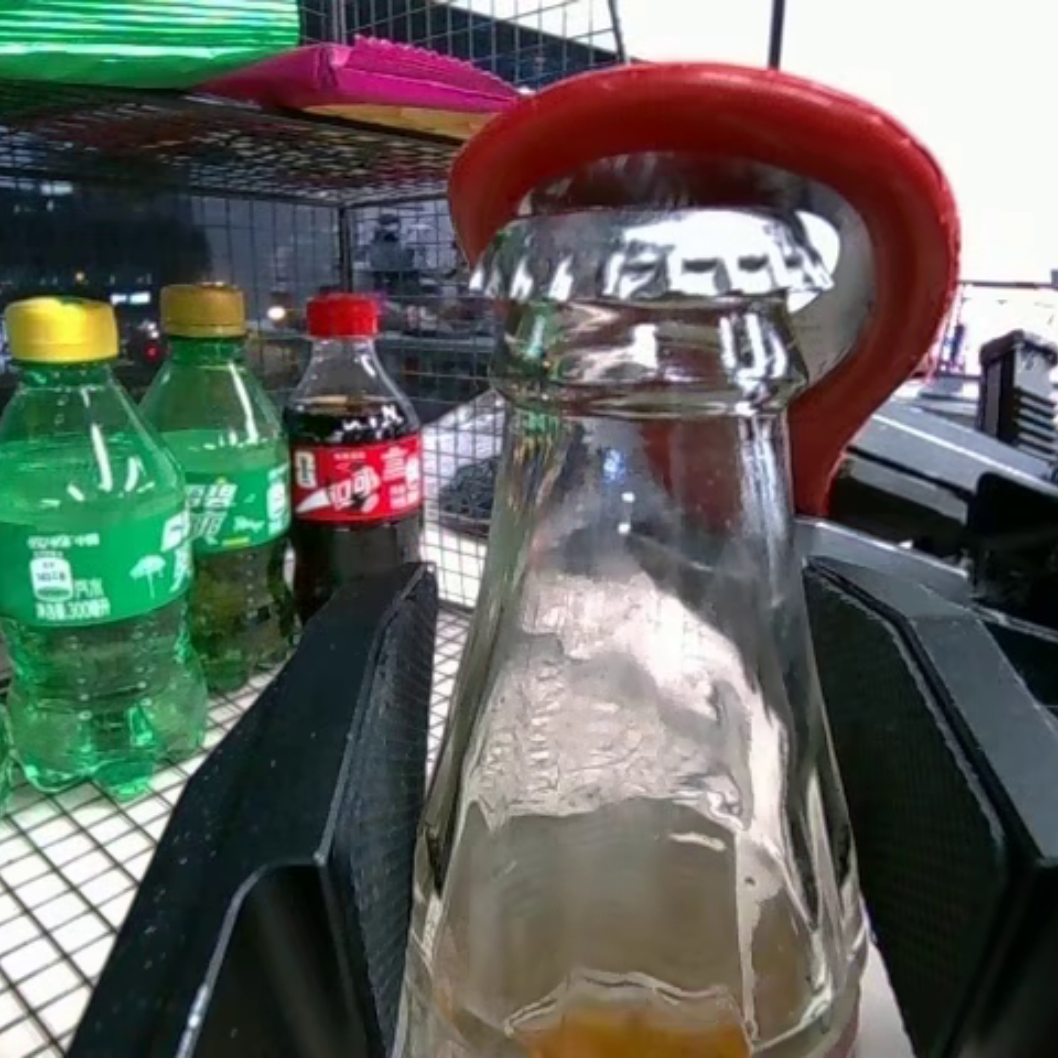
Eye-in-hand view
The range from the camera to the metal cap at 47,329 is twenty-six centimetres.
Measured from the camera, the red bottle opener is seven centimetres away.
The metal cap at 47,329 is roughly two centimetres across.
